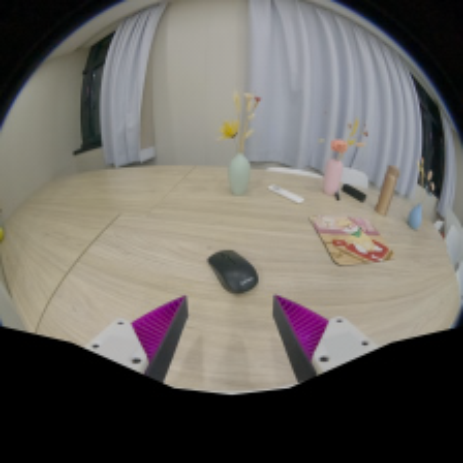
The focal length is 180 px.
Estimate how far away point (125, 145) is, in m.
1.038
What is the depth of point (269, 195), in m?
0.610
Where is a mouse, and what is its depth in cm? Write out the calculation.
Position in the image: (234, 273)
Opposite edges: (220, 278), (247, 263)
Size in pixels = √((247 - 220)² + (278 - 263)²) = 31 px
True size ≈ 5.2 cm
Distance from the camera = focal length · true size / size in pixels = 180 · 5.2 / 31 = 30.2 cm
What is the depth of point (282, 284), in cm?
31.0
